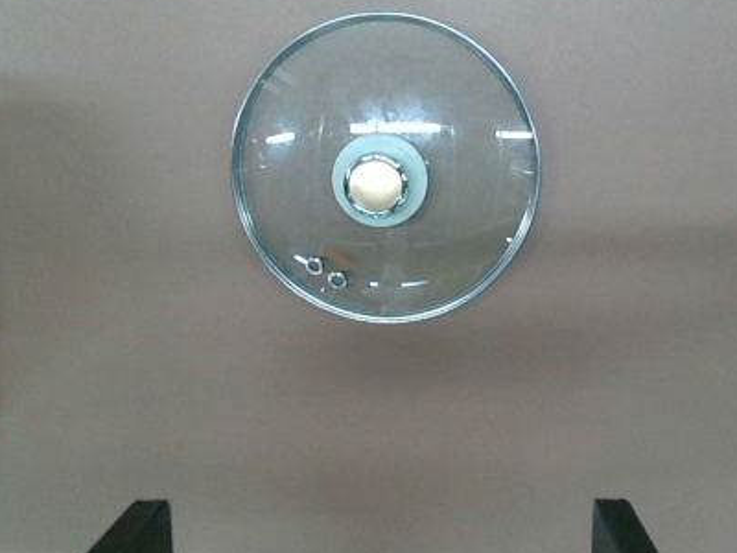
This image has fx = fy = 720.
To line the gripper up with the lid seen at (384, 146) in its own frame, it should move 24 millimeters left and 103 millimeters up.
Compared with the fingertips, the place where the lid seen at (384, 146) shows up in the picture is higher.
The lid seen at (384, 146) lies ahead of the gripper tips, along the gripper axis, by 375 millimeters.
